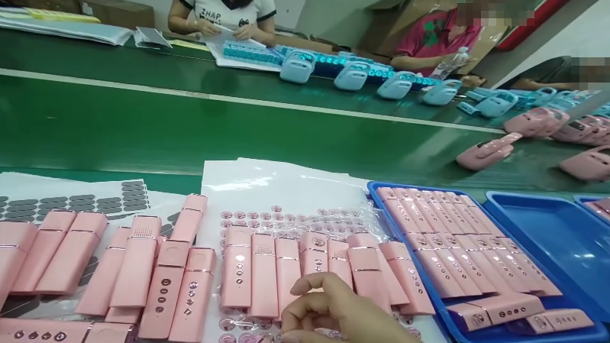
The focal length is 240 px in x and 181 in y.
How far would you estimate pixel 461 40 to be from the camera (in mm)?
1684

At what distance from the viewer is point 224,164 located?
0.42 m

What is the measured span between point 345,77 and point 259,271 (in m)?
1.02

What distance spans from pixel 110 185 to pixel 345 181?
0.41 metres

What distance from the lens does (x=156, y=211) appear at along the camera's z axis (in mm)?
295

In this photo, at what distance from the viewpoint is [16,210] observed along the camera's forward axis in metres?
0.21

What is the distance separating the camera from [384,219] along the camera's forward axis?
422 mm

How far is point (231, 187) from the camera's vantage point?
0.37 metres

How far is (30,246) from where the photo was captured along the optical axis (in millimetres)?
166

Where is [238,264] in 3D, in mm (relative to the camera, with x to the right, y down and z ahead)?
(-71, 135, 235)

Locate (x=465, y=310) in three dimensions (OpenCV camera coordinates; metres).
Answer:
(0.194, 0.230, 0.318)

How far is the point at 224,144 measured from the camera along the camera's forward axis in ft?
4.60

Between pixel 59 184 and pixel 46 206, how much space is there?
0.160 ft

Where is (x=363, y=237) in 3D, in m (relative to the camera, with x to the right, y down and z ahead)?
(0.079, 0.125, 0.350)

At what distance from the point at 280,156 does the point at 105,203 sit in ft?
5.34

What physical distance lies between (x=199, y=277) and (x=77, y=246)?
0.15m

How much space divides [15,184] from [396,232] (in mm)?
565

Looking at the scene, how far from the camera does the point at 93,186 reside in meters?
0.28
